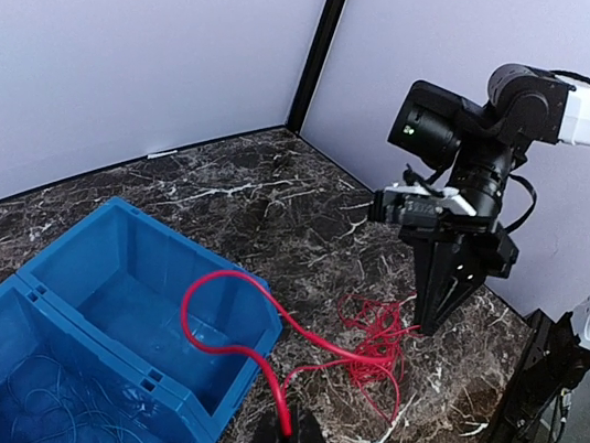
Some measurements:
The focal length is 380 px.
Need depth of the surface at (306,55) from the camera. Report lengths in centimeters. 83.7 centimeters
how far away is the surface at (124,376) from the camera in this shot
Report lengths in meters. 0.258 meters
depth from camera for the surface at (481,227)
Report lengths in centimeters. 28.1 centimeters
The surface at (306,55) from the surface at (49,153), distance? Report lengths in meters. 0.601 meters
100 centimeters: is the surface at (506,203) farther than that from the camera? No
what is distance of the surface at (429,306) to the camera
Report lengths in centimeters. 29.9 centimeters
